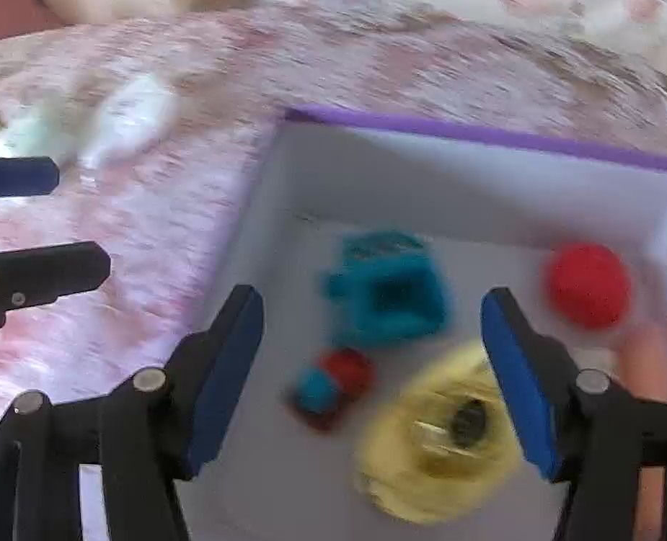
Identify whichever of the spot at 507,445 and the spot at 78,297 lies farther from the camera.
spot at 78,297
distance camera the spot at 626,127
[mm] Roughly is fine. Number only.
399
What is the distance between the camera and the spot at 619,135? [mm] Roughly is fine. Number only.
393
